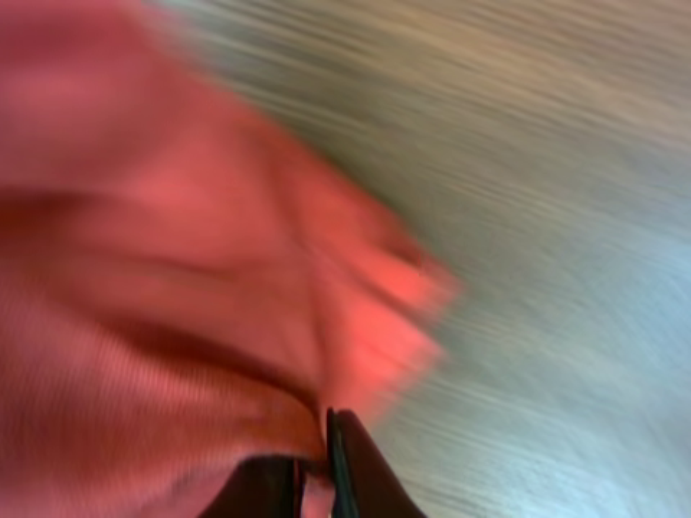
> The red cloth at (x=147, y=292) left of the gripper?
Yes
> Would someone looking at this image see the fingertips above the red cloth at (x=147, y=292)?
No
